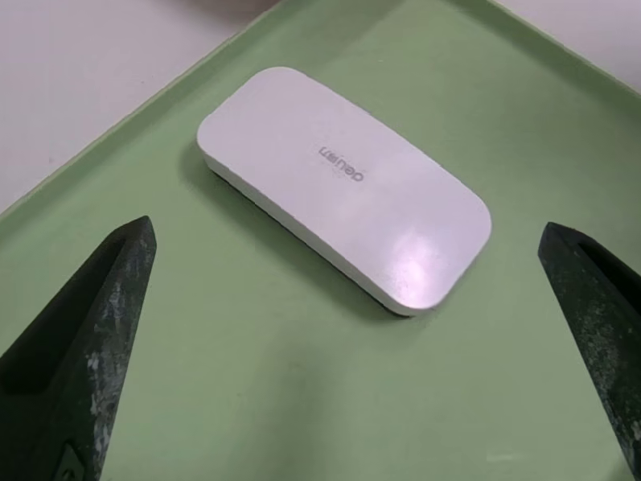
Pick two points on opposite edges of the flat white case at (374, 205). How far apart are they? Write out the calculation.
Actual span ~ 12.9 cm
Edge pixels: (233, 94), (462, 275)
Apparent span = sqrt((462 - 233)**2 + (275 - 94)**2) = 292 px
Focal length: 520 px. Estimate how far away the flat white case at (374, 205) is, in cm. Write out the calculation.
Depth = focal length * actual span / apparent span = 520 * 12.9 / 292 = 23.0 cm
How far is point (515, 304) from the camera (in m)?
0.227
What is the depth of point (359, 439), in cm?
20.5
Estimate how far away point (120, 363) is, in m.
0.098
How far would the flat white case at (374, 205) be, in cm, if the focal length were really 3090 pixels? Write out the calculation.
Depth = focal length * actual span / apparent span = 3090 * 12.9 / 292 = 136.5 cm
